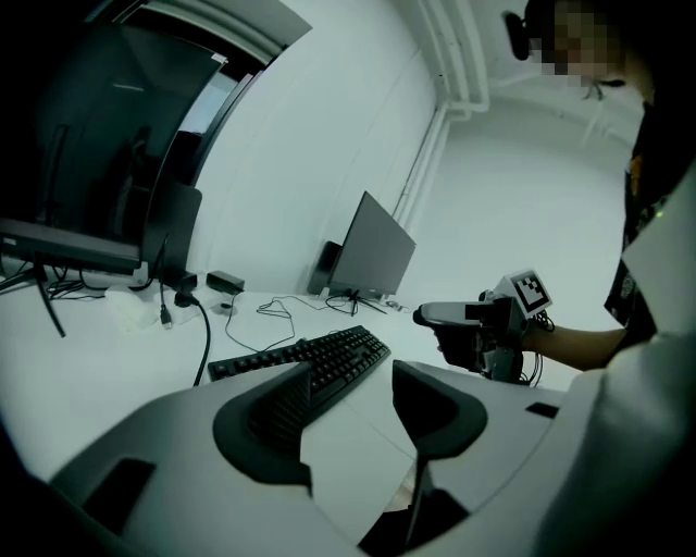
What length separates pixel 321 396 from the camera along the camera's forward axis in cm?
22.1

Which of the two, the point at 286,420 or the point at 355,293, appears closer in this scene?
the point at 286,420

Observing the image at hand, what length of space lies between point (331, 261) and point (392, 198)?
2.417 ft

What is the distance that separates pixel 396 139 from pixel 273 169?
85.7 cm

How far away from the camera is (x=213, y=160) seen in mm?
324

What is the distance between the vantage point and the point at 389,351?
1.553 feet

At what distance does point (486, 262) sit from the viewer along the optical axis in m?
1.03

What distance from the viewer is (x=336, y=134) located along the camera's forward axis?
580 millimetres

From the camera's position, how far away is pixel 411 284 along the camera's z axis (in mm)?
1347

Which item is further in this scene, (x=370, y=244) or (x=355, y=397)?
(x=370, y=244)

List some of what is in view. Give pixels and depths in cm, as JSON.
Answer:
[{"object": "keyboard", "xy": [327, 360], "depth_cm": 31.0}]

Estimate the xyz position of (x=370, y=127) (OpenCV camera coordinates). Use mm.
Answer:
(106, -798, 681)

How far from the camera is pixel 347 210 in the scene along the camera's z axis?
2.671 ft

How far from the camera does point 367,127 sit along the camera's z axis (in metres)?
0.67

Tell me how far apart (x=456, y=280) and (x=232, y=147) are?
147.7 centimetres

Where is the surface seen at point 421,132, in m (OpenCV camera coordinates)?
(0.585, -1.213, 1.022)

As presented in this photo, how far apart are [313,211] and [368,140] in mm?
504

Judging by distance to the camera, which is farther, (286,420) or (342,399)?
(342,399)
